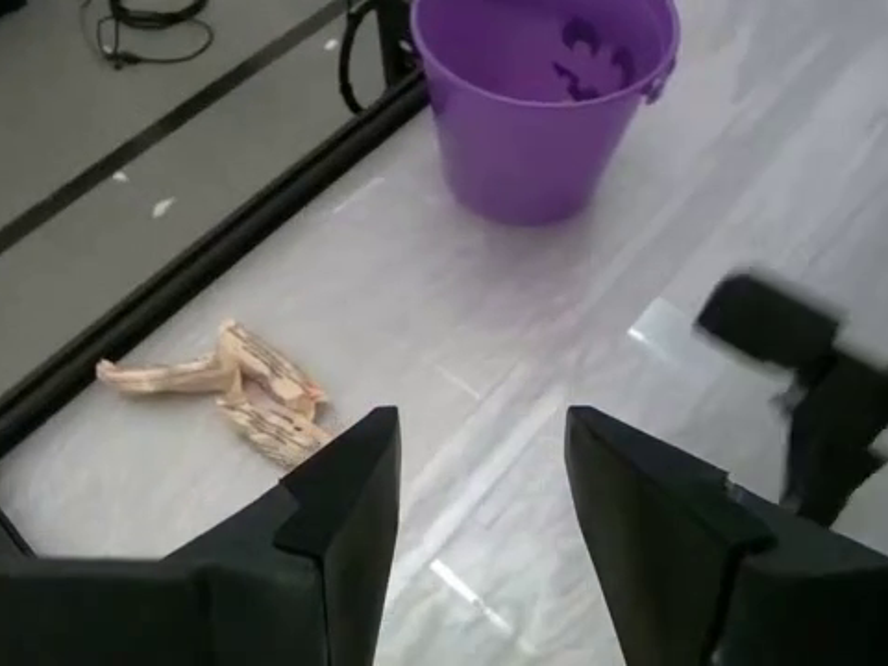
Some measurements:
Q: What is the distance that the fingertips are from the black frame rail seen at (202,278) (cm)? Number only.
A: 32.4
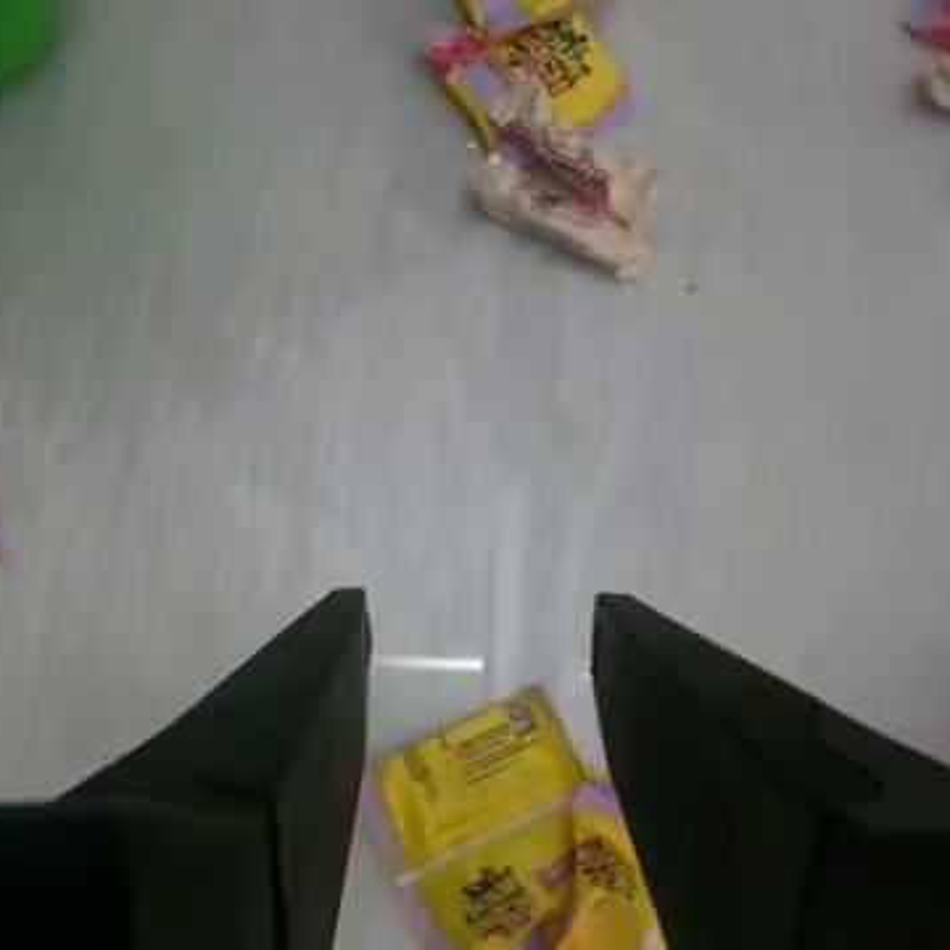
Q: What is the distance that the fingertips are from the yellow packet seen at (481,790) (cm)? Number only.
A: 21.8
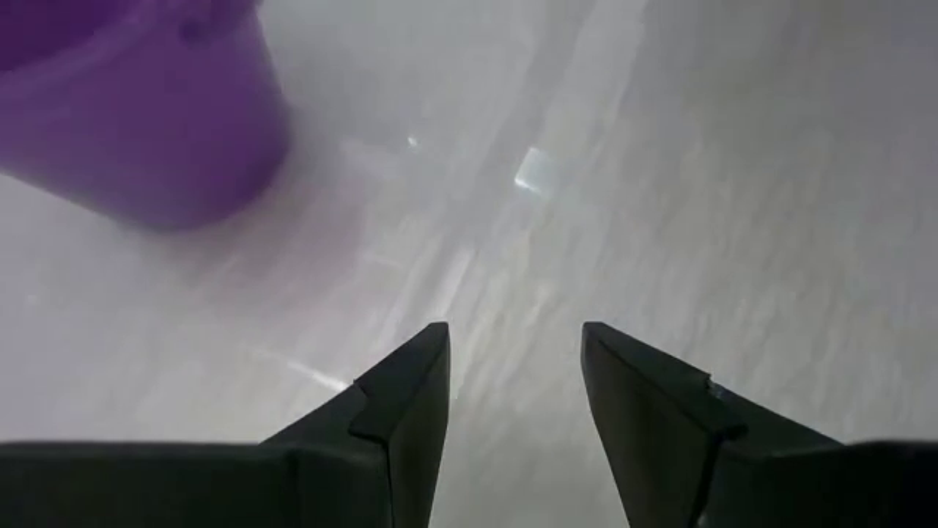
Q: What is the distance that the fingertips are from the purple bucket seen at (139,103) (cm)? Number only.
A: 14.1
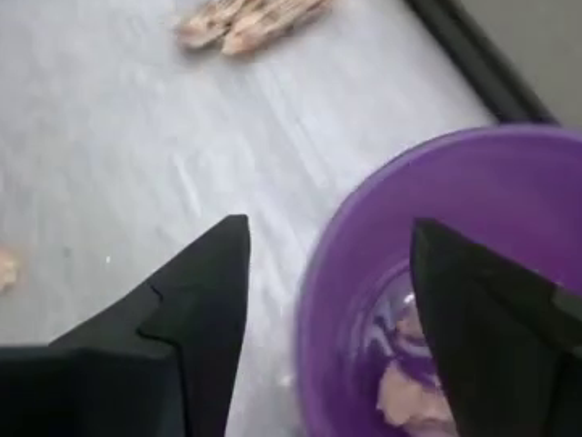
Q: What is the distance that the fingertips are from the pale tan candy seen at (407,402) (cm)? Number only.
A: 18.3
